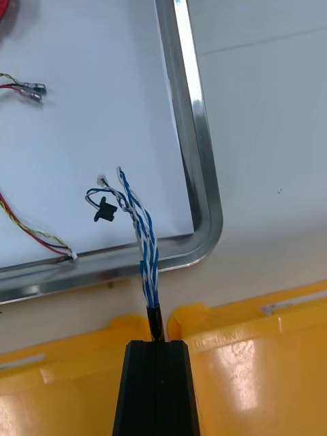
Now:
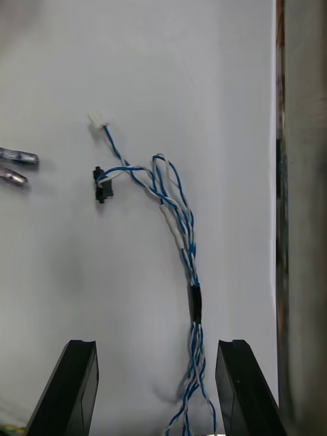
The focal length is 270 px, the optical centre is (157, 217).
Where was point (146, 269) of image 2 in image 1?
[107, 141]
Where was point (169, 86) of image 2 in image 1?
[106, 43]
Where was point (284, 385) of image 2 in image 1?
[194, 203]
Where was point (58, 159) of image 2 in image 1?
[55, 87]
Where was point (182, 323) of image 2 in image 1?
[131, 171]
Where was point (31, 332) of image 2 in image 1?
[51, 182]
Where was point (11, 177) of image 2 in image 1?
[34, 95]
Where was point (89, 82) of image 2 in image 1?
[66, 46]
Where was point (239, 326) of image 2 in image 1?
[163, 171]
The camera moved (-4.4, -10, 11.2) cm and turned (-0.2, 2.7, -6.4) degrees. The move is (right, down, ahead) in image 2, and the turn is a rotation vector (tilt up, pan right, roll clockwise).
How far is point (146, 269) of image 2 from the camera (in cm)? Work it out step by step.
Same point in image 1: (107, 141)
Lens distortion: small
Corrected for the turn = (107, 141) rotated by (0.2, -2.7, 6.4) degrees = (103, 133)
Disparity in y = 133 - 269 = -136 px
Pixels from centre = 133 - 217 = -84 px
Depth = (focal length * move down - pixels from centre * move ahead) / disparity = (270 * (-10) - (-84) * 11.2) / (-136) = (-2700 - (-940.8)) / (-136) = -1759.2 / (-136) = 12.9 cm
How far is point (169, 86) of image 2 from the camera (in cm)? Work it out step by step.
Same point in image 1: (106, 43)
Lens distortion: small
Corrected for the turn = (106, 43) rotated by (0.2, -2.7, 6.4) degrees = (113, 35)
Disparity in x = 113 - 169 = -56 px
Pixels from centre = 113 - 157 = -44 px
Depth = (focal length * move right - pixels from centre * move ahead) / disparity = (270 * (-4.4) - (-44) * 11.2) / (-56) = (-1188 - (-492.8)) / (-56) = -695.2 / (-56) = 12.4 cm
